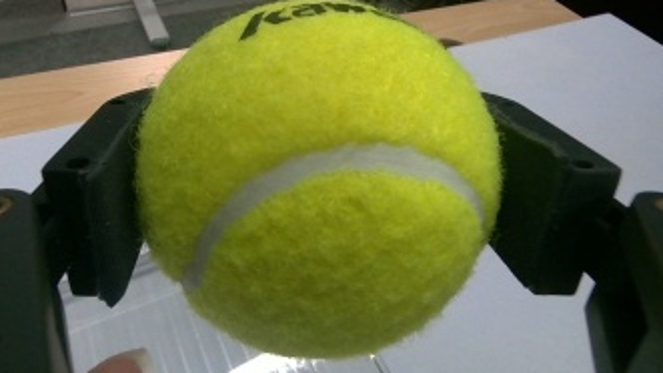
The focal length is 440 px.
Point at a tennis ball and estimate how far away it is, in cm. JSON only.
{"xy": [317, 155], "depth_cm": 6.7}
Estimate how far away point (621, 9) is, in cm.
109.1
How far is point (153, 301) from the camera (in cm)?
24.2
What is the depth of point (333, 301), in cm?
7.0
